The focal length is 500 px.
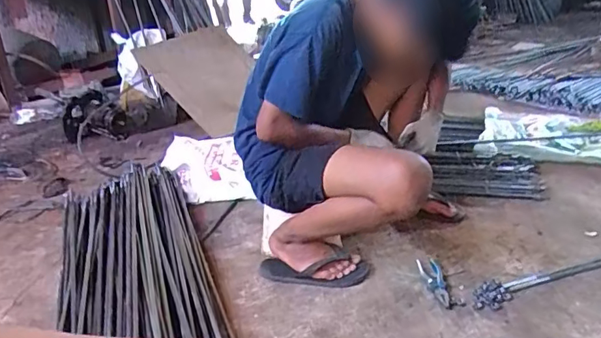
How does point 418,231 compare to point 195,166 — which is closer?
point 418,231

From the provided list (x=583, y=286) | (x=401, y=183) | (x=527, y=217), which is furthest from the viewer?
(x=527, y=217)

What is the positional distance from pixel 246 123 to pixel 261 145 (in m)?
0.068

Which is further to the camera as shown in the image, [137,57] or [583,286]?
[137,57]

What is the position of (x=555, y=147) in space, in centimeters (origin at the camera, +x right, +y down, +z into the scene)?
(92.1, -7.6, 179.7)

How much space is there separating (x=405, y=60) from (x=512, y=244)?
1.876 feet

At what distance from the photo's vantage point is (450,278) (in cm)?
119.7

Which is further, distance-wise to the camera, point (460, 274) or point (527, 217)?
point (527, 217)

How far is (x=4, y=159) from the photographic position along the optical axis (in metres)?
2.037

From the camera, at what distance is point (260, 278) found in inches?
48.37

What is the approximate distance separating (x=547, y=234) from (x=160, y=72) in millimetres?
1802

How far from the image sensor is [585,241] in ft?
4.380

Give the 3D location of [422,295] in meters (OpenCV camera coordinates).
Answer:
(0.280, 0.292, 1.148)

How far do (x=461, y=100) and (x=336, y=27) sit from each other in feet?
5.104

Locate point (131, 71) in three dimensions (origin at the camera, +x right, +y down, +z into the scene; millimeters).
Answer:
(-818, -471, 2405)

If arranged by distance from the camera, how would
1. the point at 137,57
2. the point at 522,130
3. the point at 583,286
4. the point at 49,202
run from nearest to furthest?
the point at 583,286
the point at 49,202
the point at 522,130
the point at 137,57

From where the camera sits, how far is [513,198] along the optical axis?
1.544 m

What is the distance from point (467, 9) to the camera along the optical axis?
1177 mm

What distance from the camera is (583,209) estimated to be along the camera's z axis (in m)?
1.485

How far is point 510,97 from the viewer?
252.9 cm

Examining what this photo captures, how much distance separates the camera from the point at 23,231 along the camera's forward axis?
60.69 inches

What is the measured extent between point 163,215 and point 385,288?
2.502 feet

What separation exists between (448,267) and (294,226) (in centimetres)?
41.2
